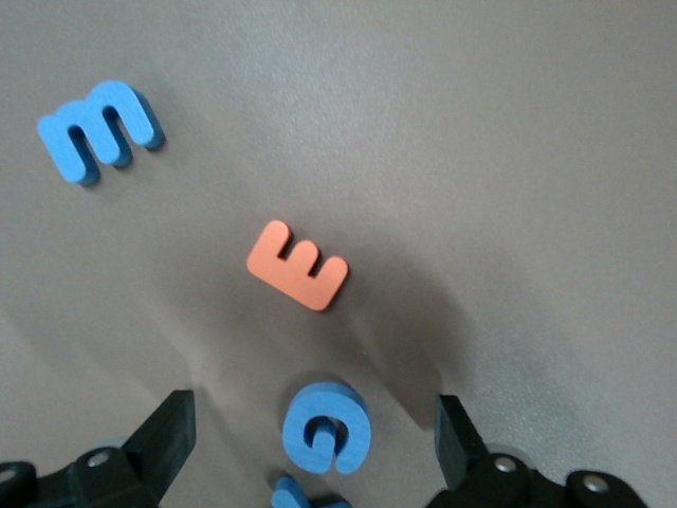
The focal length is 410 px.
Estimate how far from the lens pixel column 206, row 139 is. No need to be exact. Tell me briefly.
Close to 144 millimeters.

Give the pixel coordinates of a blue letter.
column 327, row 427

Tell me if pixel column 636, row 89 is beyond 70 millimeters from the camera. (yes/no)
Yes

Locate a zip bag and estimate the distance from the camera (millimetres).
There isn't a zip bag in this view.

